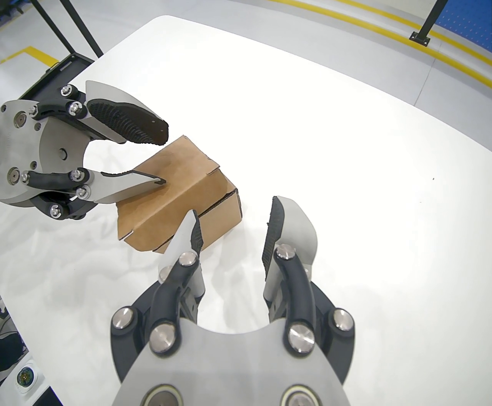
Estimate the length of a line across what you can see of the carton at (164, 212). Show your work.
Actual size ~ 8.8 cm
Endpoints: (126, 242), (220, 170)
Size in the image = sqrt((220 - 126)**2 + (242 - 170)**2) = 118 px
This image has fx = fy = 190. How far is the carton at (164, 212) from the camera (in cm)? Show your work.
Depth = focal length * actual size / size in the image = 190 * 8.8 / 118 = 14.2 cm
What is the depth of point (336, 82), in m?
0.291
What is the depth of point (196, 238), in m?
0.109
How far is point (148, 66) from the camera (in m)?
0.354
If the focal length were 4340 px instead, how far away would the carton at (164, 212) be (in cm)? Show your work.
Depth = focal length * actual size / size in the image = 4340 * 8.8 / 118 = 323.7 cm
